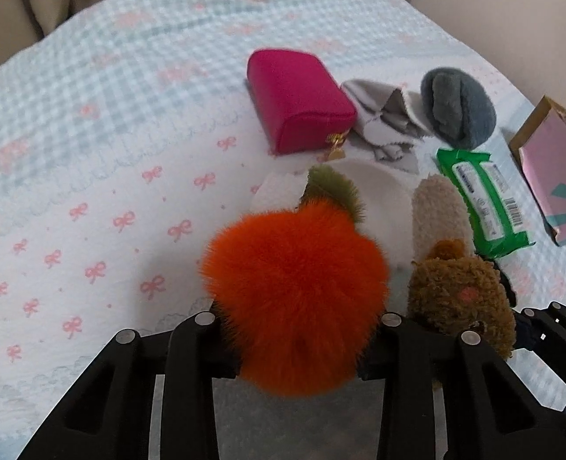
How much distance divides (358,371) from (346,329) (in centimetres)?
1.6

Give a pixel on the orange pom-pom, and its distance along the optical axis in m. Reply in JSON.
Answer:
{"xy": [294, 301], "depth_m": 0.074}

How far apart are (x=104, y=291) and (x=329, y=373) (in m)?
0.14

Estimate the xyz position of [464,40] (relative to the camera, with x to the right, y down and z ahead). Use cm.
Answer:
(59.8, -61.0, 57.4)

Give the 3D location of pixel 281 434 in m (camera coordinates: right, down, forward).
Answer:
(-0.003, 0.116, 0.120)

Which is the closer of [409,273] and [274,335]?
[274,335]

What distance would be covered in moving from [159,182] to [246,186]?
66 mm

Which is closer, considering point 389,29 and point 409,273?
point 409,273

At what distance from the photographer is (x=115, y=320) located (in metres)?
0.14

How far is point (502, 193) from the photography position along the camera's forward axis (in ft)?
0.64

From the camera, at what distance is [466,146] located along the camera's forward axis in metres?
0.23

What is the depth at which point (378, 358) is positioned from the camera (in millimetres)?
70

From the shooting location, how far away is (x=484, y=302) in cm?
9.2

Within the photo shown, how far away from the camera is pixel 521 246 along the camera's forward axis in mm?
176

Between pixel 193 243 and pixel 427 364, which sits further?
pixel 193 243

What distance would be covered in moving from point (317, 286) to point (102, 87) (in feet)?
1.01

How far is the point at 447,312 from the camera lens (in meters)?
0.10

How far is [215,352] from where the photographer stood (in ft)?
0.25
